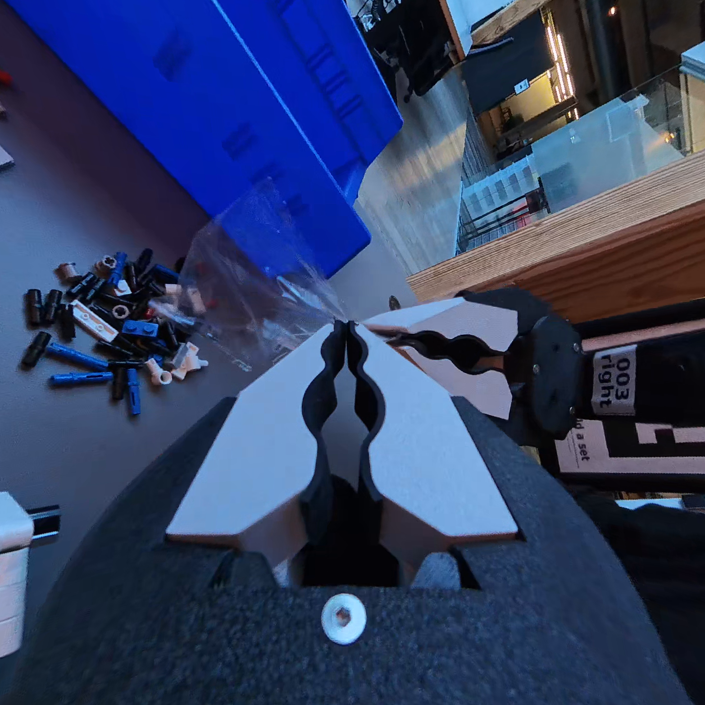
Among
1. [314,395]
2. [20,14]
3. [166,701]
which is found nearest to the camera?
[166,701]

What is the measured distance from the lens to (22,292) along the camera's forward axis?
16.5 centimetres

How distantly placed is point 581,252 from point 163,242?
2.076 feet

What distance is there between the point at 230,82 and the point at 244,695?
230 mm

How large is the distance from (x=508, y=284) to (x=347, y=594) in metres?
0.707

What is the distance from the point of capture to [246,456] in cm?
7.8

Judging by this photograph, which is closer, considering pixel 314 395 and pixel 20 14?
pixel 314 395

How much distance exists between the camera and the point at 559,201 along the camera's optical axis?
12.306 ft

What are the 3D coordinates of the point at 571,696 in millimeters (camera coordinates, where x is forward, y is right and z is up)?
(42, 26, -41)

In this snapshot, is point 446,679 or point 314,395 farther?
point 314,395

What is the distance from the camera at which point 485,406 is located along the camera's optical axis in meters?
0.188

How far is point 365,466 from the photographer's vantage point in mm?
77

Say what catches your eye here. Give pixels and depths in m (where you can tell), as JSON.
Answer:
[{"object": "tabletop", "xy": [10, 425], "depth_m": 0.148}, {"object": "blue bin", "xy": [179, 74], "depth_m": 0.187}, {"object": "clear plastic bag", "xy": [263, 289]}]

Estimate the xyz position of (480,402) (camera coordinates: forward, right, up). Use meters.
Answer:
(0.187, 0.066, -0.026)

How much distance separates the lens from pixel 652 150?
11.660 ft

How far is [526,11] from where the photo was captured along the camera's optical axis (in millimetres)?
3973

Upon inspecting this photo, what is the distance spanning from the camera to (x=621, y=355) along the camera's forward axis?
203 mm

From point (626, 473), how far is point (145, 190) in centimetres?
63.6
